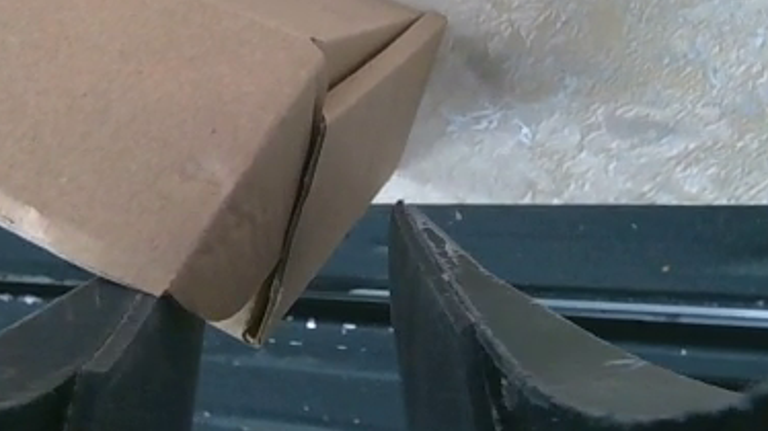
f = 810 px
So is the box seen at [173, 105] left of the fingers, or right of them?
left
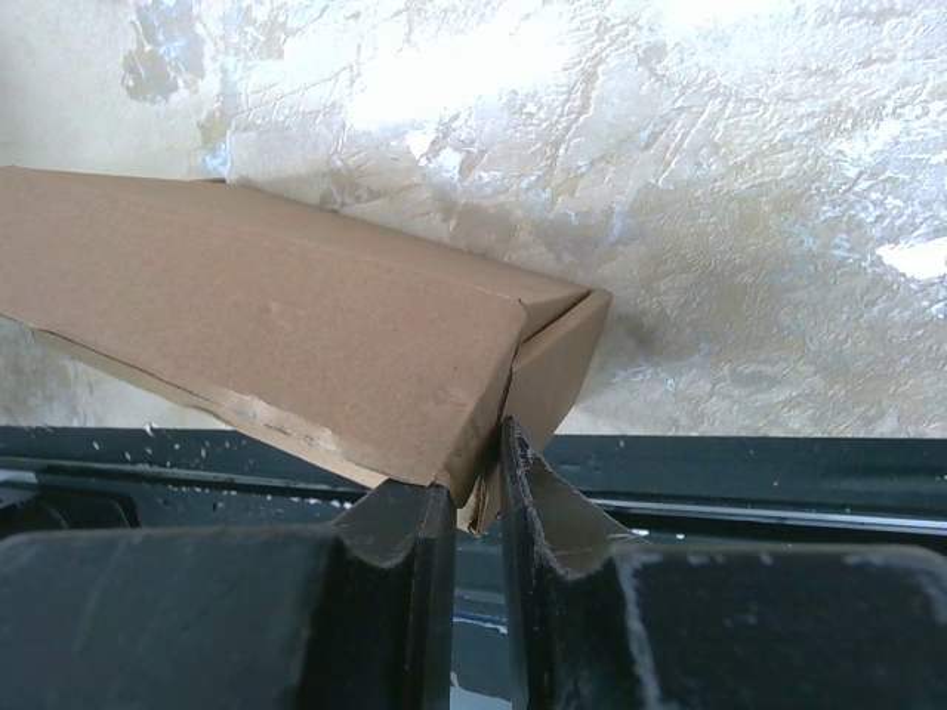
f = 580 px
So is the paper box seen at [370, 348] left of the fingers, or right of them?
left
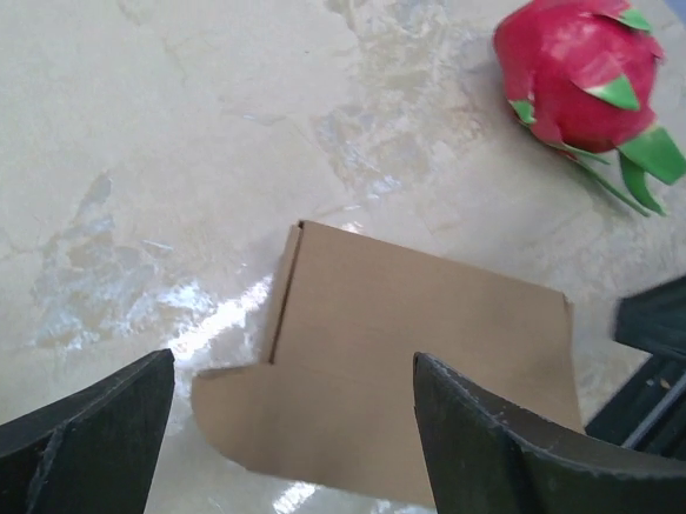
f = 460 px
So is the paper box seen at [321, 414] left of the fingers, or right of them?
right
